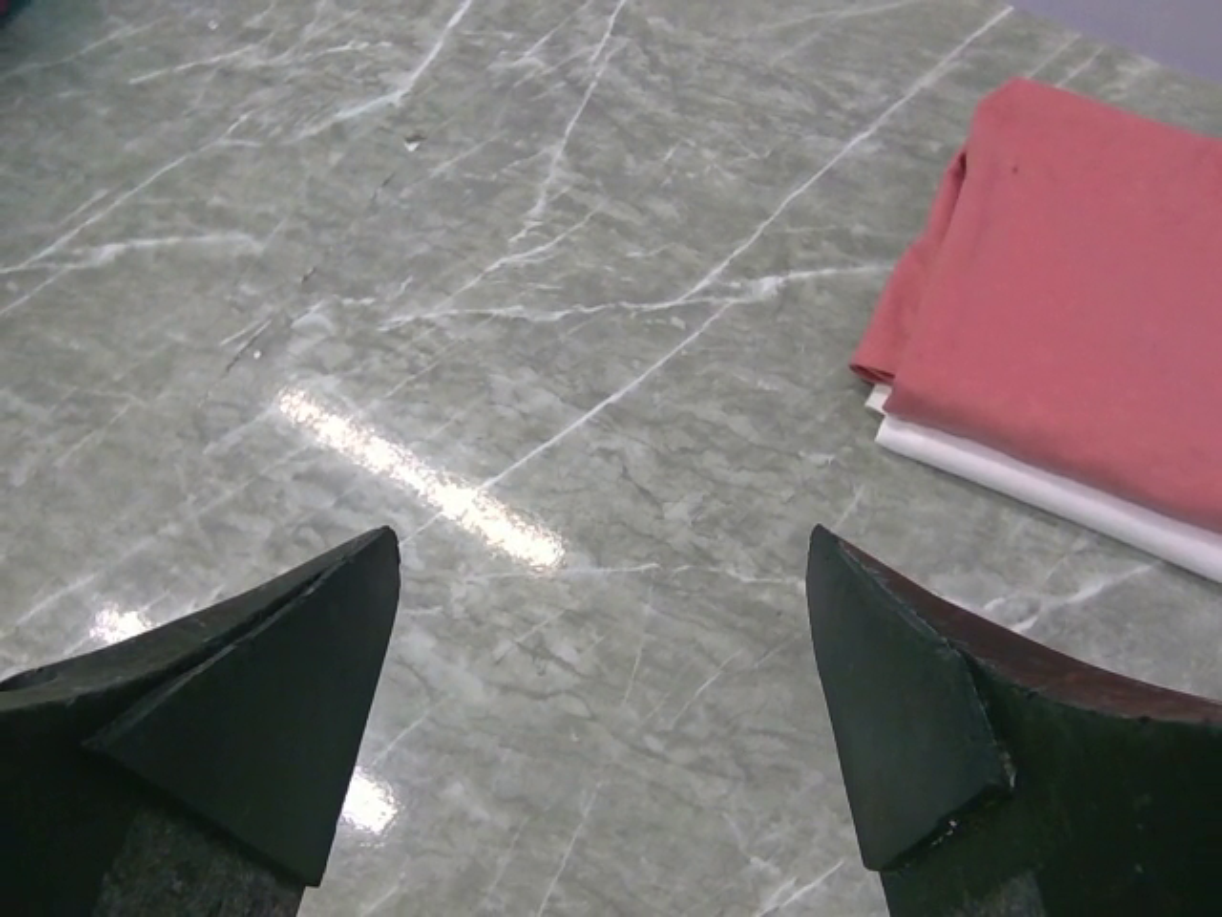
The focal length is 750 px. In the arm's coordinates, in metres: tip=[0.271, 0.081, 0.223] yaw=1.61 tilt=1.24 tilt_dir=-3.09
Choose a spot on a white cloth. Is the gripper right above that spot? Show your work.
White cloth: at (1194, 549)
Where the gripper would land: (632, 660)
Error right in the picture: about 0.263 m
Error up in the picture: about 0.048 m
Picture right, in the arm's axes = (cos(yaw), sin(yaw)) = (cos(1.61), sin(1.61)) = (-0.039, 0.999)
Picture up, in the arm's axes = (-sin(yaw), cos(yaw)) = (-0.999, -0.039)
Move = error right * picture right + error up * picture up = 0.263 * (-0.039, 0.999) + 0.048 * (-0.999, -0.039) = (-0.058, 0.261) m
Target = tip + move = (0.271, 0.081) + (-0.058, 0.261) = (0.213, 0.342) m
Distance to move = sqrt((-0.058)^2 + 0.261^2) = 0.267 m
Lined up (within 0.02 m)? 0.267 >= 0.02, so no
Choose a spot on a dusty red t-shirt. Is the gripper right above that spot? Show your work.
Dusty red t-shirt: at (1045, 329)
Where the gripper would land: (632, 660)
Error right in the picture: about 0.196 m
Error up in the picture: about 0.145 m
Picture right, in the arm's axes = (cos(yaw), sin(yaw)) = (cos(1.61), sin(1.61)) = (-0.039, 0.999)
Picture up, in the arm's axes = (-sin(yaw), cos(yaw)) = (-0.999, -0.039)
Move = error right * picture right + error up * picture up = 0.196 * (-0.039, 0.999) + 0.145 * (-0.999, -0.039) = (-0.152, 0.190) m
Target = tip + move = (0.271, 0.081) + (-0.152, 0.190) = (0.119, 0.271) m
Distance to move = sqrt((-0.152)^2 + 0.190^2) = 0.243 m
Lined up (within 0.02 m)? 0.243 >= 0.02, so no
